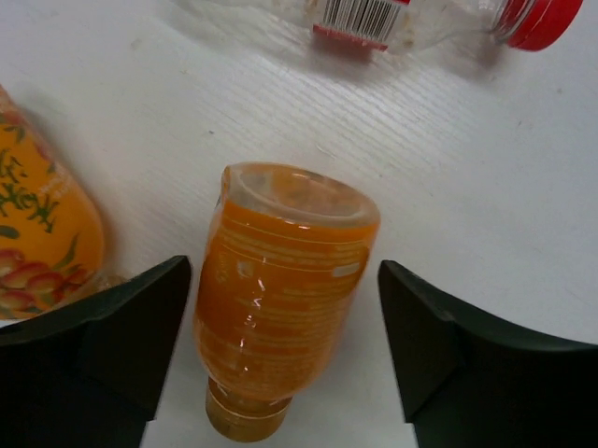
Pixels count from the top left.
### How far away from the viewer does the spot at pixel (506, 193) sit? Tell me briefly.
That's 18.4 cm.

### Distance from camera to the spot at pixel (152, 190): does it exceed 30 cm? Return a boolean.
False

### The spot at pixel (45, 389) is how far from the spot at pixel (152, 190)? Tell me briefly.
About 13.1 cm apart.

